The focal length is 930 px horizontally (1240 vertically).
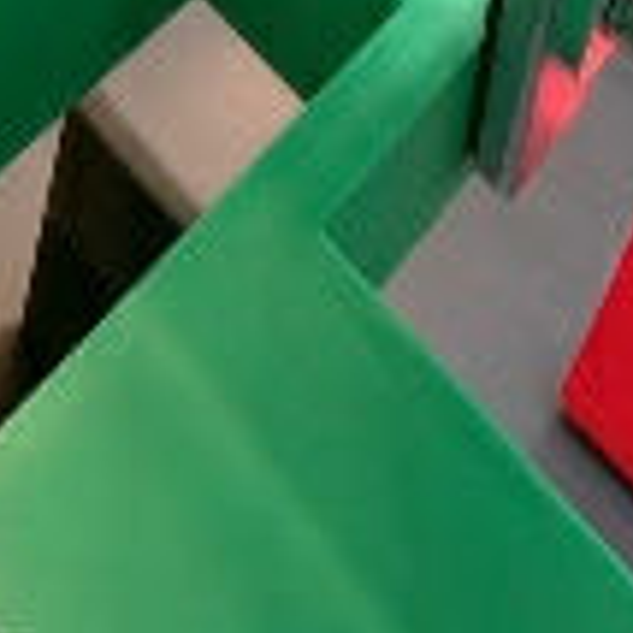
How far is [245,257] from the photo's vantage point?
101mm

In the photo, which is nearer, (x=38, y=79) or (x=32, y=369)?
(x=38, y=79)

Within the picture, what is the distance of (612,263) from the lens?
0.340 meters

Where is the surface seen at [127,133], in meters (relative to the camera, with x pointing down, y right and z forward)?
(-0.025, -0.035, 0.168)

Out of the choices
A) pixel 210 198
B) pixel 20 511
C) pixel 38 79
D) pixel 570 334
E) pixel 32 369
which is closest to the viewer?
pixel 20 511

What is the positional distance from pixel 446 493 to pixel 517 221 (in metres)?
0.247

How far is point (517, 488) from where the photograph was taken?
0.312 ft

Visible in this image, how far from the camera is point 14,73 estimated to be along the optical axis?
13.2 cm

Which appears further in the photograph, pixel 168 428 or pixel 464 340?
pixel 464 340

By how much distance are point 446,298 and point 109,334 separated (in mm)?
191

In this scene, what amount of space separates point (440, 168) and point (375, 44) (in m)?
0.019

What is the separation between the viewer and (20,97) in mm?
135

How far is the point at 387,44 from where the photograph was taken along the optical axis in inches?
4.52

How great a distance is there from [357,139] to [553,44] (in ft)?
0.089

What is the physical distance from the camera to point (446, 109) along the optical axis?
118 mm

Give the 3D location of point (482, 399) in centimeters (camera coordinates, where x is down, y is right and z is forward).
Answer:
(1.6, 4.4, 25.2)

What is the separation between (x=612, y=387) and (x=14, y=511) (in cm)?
19.1

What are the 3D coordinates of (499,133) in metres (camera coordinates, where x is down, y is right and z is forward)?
(-0.019, 0.025, 0.124)

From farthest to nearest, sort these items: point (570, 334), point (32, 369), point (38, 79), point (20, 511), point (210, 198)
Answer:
point (570, 334) > point (210, 198) > point (32, 369) > point (38, 79) > point (20, 511)

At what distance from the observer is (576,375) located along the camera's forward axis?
0.831 ft

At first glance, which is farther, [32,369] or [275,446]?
[32,369]

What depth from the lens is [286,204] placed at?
10.4cm

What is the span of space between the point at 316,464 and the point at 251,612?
0.041 feet
